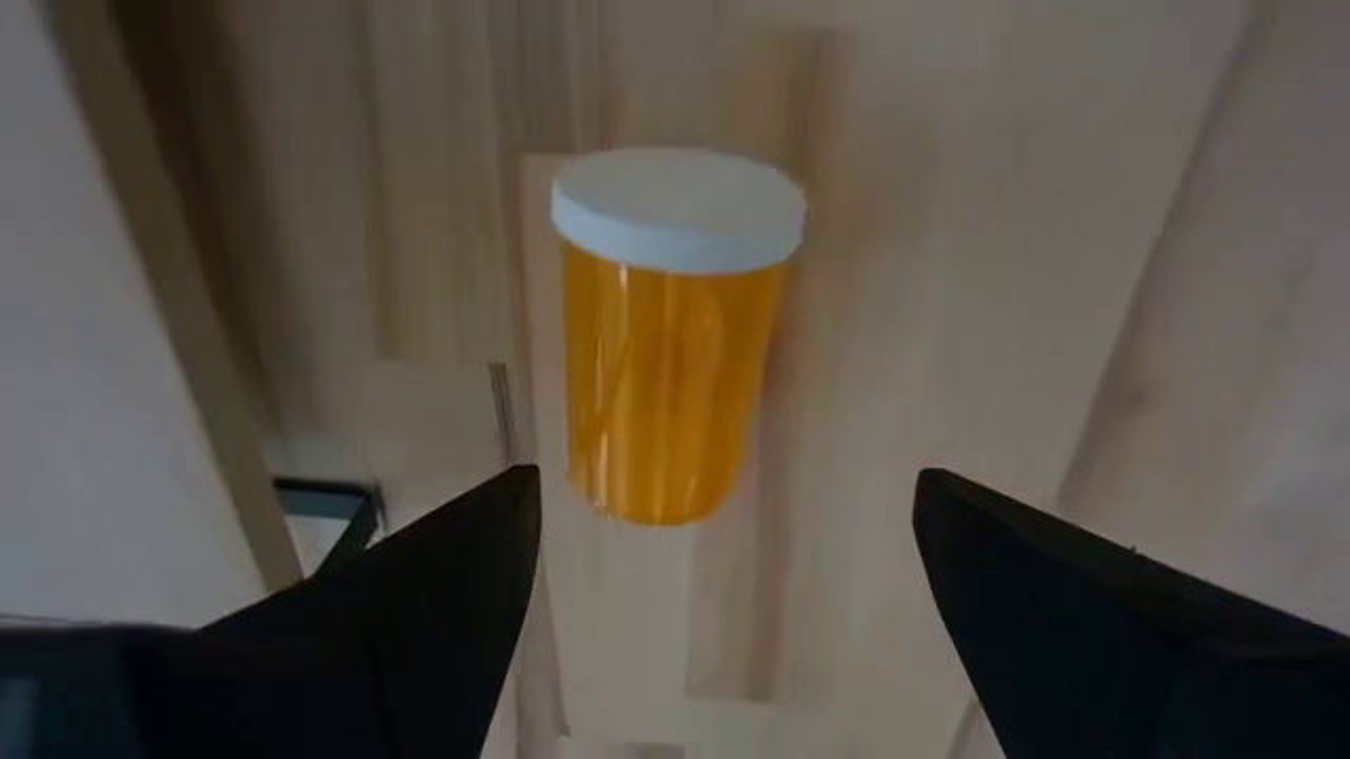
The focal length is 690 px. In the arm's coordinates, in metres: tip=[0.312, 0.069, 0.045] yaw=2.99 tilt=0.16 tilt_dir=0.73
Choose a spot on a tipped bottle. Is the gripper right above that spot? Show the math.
Tipped bottle: pixel (669, 338)
Where the gripper would land: (746, 426)
Offset right in the image ≈ -0.013 m
Offset up in the image ≈ 0.023 m
Image right, in the arm's axes = (cos(yaw), sin(yaw)) = (cos(2.99), sin(2.99)) = (-0.989, 0.151)
Image up, in the arm's axes = (-sin(yaw), cos(yaw)) = (-0.151, -0.989)
Move = offset right × image right + offset up × image up = -0.013 × (-0.989, 0.151) + 0.023 × (-0.151, -0.989) = (0.009, -0.025) m
Target = tip + move = (0.312, 0.069) + (0.009, -0.025) = (0.321, 0.044) m
Length of the move = √(0.009² + (-0.025)²) = 0.027 m
Lined up (within 0.02 m)? 0.027 ≥ 0.02, so no
